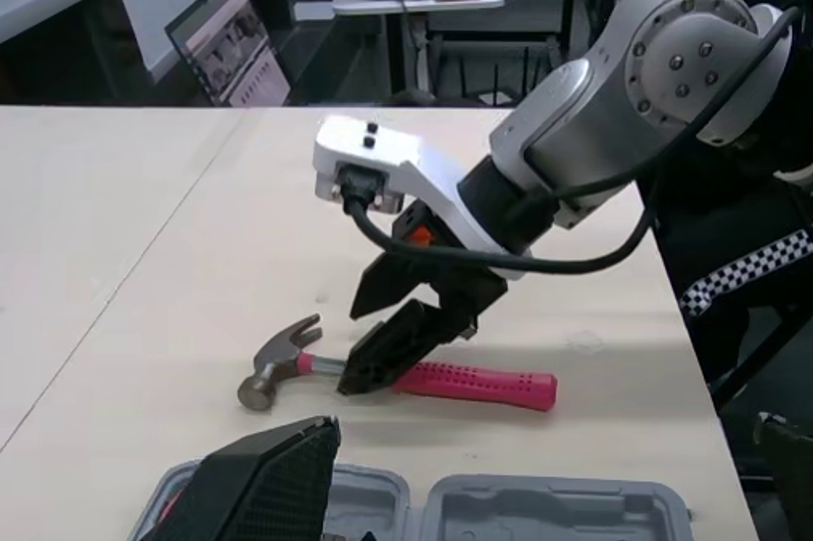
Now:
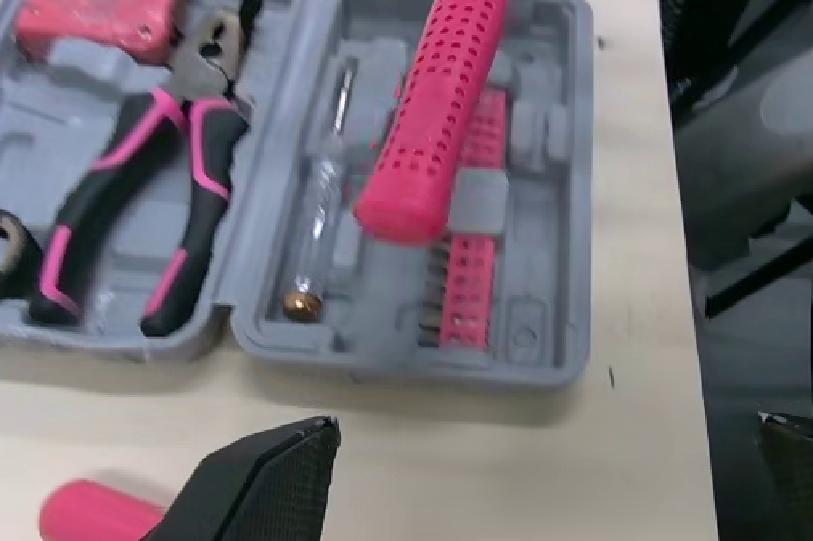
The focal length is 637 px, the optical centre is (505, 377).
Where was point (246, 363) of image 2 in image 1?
out of view
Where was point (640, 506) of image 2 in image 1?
out of view
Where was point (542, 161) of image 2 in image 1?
out of view
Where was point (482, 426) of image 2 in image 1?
out of view
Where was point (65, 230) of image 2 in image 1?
out of view
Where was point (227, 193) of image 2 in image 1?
out of view
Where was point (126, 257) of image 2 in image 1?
out of view
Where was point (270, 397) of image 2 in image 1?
out of view
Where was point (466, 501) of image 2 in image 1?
out of view
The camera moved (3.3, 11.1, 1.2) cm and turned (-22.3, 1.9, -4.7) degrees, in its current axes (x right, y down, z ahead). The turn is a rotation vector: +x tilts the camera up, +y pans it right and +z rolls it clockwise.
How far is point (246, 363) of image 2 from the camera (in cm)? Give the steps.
Match in image 1: out of view, so can't triangulate
Depth by eye ≈ 22.4 cm
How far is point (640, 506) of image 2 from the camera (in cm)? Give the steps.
Match in image 1: out of view, so can't triangulate
Depth by eye ≈ 20.8 cm
